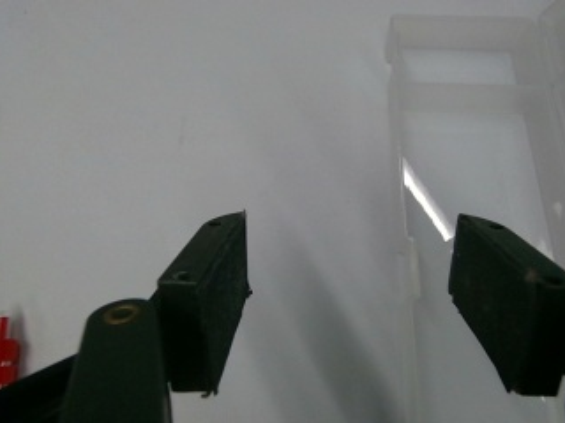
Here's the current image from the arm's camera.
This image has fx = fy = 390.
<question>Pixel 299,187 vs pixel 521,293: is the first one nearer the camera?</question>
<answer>no</answer>
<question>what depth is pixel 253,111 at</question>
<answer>about 0.19 meters</answer>
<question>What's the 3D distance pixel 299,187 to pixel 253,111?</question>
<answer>about 0.05 meters</answer>
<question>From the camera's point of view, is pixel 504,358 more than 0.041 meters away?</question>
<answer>yes</answer>
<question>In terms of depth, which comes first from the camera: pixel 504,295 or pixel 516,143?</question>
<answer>pixel 504,295</answer>
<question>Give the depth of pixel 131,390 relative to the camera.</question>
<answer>about 0.05 meters</answer>
